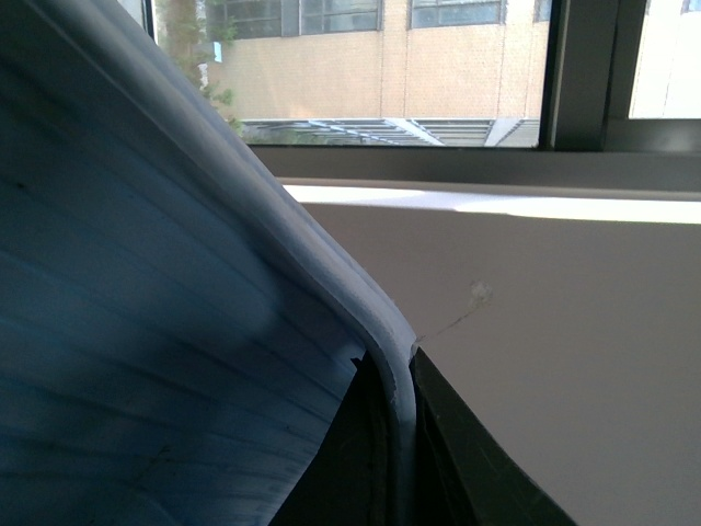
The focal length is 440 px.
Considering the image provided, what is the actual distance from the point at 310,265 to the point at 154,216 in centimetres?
2.8

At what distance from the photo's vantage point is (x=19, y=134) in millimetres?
61

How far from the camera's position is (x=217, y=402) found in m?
0.100

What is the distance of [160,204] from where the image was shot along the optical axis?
2.86 inches

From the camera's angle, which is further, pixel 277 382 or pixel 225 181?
pixel 277 382

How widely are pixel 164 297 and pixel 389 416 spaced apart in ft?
0.154

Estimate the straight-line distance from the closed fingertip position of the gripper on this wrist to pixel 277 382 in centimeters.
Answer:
2.6

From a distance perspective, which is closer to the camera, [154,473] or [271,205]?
[271,205]

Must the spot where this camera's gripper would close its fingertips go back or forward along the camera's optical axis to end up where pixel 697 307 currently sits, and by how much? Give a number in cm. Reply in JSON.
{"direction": "forward", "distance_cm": 29.8}

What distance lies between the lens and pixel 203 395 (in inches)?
3.85

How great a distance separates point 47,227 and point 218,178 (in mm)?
29

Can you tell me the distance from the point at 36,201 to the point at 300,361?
5.9 centimetres

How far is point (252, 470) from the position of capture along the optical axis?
0.378ft

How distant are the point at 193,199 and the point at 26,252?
2.8 cm

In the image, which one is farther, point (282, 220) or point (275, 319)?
point (275, 319)

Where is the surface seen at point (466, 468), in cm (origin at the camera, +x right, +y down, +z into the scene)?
(1.7, 2.9, 6.4)

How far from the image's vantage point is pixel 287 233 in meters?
0.071

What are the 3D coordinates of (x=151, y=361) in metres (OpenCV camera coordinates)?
(-0.041, 0.019, 0.090)

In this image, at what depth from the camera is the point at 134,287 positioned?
0.264 feet

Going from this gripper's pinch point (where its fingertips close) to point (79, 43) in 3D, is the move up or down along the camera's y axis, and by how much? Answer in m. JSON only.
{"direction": "up", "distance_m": 0.051}

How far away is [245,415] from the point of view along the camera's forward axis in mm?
106

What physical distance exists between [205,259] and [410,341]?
42 mm

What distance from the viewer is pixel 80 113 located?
62mm

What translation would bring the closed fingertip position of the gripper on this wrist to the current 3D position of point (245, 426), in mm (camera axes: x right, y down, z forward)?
(-34, 17, 5)

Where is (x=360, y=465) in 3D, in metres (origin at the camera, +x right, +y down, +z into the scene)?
(0.002, 0.029, 0.064)
